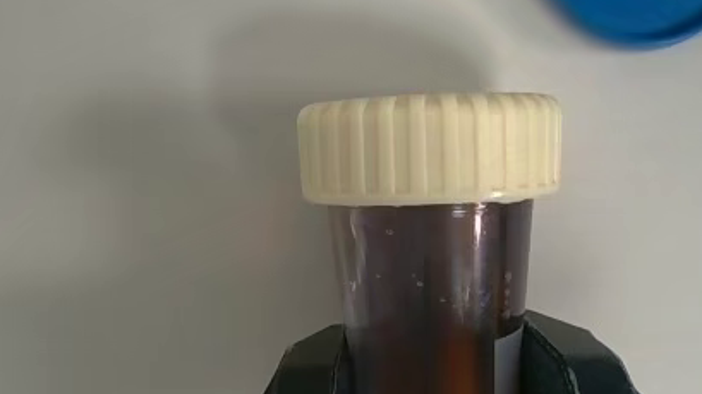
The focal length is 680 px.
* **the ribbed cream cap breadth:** 1.2 cm
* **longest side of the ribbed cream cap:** 3.1 cm
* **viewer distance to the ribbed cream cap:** 7.5 cm
